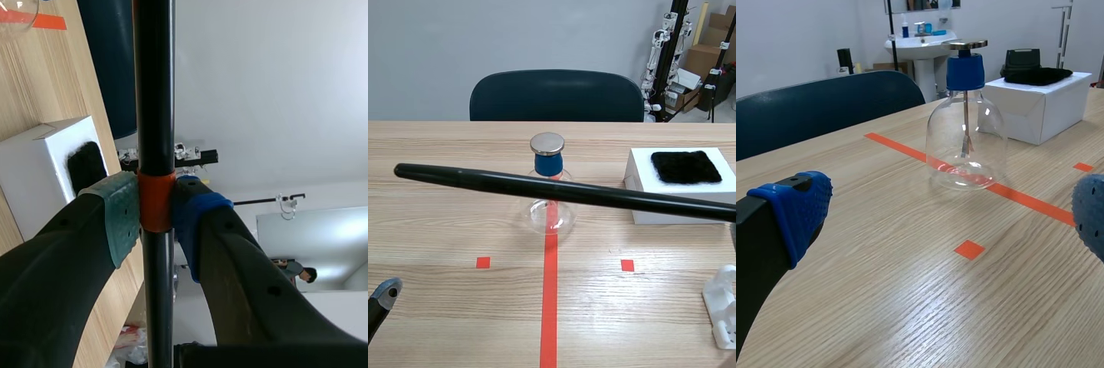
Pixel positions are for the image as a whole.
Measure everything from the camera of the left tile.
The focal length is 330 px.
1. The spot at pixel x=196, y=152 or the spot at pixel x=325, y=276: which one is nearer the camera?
The spot at pixel x=196, y=152.
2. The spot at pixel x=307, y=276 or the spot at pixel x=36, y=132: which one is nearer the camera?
The spot at pixel x=36, y=132.
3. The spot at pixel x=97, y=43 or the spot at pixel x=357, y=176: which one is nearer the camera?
The spot at pixel x=97, y=43.
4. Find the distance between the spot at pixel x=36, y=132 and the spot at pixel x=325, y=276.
2.46 meters.
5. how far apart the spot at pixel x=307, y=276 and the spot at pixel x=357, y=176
0.82 meters.
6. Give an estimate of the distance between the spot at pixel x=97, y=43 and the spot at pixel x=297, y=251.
2.26 meters.
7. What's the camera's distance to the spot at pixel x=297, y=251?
2.48 meters.
